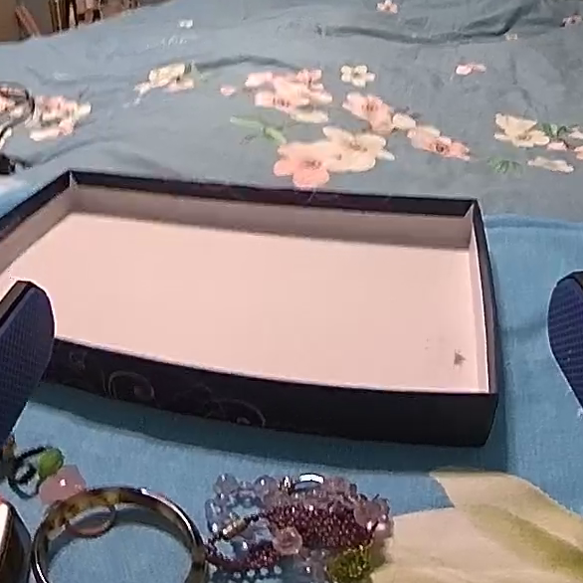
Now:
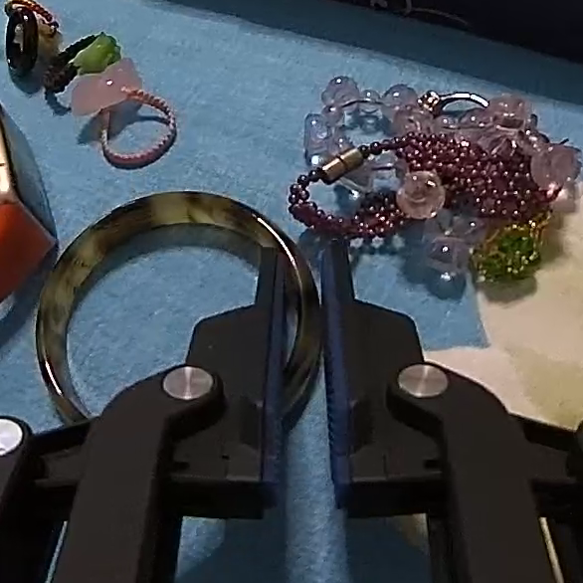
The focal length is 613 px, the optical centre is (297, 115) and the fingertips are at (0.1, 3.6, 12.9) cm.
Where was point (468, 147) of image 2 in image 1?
[313, 510]
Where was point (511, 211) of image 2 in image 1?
[346, 542]
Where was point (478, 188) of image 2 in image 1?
[323, 533]
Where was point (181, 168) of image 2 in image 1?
[125, 538]
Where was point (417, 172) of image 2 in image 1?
[282, 529]
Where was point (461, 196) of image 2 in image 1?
[313, 538]
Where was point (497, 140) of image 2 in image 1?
[331, 503]
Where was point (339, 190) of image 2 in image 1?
[234, 544]
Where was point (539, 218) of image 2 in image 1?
[365, 543]
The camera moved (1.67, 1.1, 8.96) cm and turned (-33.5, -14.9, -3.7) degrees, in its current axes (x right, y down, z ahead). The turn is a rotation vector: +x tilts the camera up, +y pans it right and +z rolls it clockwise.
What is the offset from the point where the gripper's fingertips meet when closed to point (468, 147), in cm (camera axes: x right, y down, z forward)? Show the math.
In image 1: (313, 510)
Lens distortion: too large to triangulate
Depth ≈ 13.1 cm
Right of the camera = (x − centre x) × depth ÷ focal length = (468 − 297) × 13.1 ÷ 613 = 3.7 cm
Down from the camera = (y − centre y) × depth ÷ focal length = (147 − 115) × 13.1 ÷ 613 = 0.7 cm
From the fingertips = (right, down, depth) − fingertips = (3.7, 0.7, 13.1) − (0.1, 3.6, 12.9) = (3.6, -2.9, 0.2) cm
Between the fingers? no
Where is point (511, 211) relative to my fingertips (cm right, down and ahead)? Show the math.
In image 1: (346, 542)
Lens distortion: too large to triangulate
Depth ≈ 12.3 cm
Right of the camera ≈ 4.5 cm
Down from the camera ≈ 2.0 cm
From the fingertips = (right, down, depth) − fingertips = (4.5, 2.0, 12.3) − (0.1, 3.6, 12.9) = (4.4, -1.6, -0.6) cm
Between the fingers? maybe
